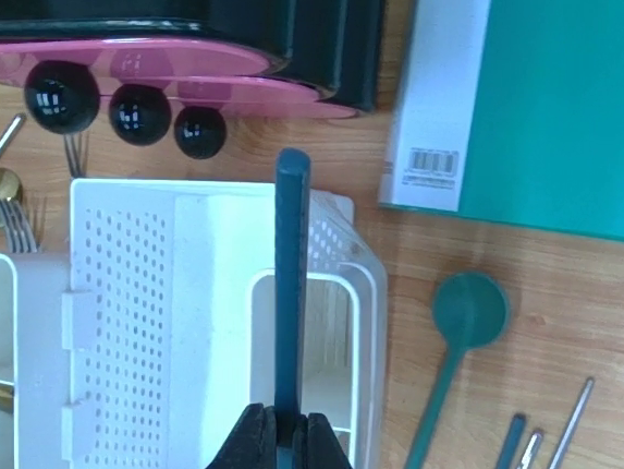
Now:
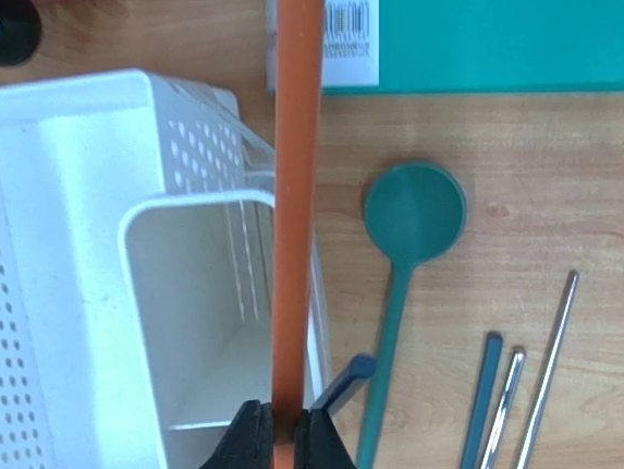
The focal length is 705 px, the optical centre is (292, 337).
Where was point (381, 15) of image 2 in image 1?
[466, 163]
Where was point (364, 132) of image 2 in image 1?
[443, 243]
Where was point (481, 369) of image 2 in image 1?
[506, 441]
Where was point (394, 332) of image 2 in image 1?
[441, 398]
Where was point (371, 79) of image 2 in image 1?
[452, 206]
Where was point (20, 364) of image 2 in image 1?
[158, 368]
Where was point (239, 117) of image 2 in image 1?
[351, 218]
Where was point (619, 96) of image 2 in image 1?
out of view
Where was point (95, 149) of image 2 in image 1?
[245, 223]
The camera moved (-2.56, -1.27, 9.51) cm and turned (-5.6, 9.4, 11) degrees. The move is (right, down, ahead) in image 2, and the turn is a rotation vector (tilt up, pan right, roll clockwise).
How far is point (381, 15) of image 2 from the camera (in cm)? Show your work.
In image 1: (466, 163)
Lens distortion: small
With the camera's turn undone = (466, 163) rotated by (5.6, -9.4, -11) degrees = (308, 73)
Disparity in x = 308 − 381 = -73 px
Pixels from centre = 308 − 292 = 16 px
Depth = (focal length × move right − pixels from centre × move ahead) / disparity = (705 × (-2.56) − 16 × 9.51) / (-73) = (-1804.8 − 152.16) / (-73) = -1956.96 / (-73) = 26.8 cm
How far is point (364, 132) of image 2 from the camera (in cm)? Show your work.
In image 1: (443, 243)
Lens distortion: small
With the camera's turn undone = (443, 243) rotated by (5.6, -9.4, -11) degrees = (300, 158)
Disparity in x = 300 − 364 = -64 px
Pixels from centre = 300 − 292 = 8 px
Depth = (focal length × move right − pixels from centre × move ahead) / disparity = (705 × (-2.56) − 8 × 9.51) / (-64) = (-1804.8 − 76.08) / (-64) = -1880.88 / (-64) = 29.4 cm
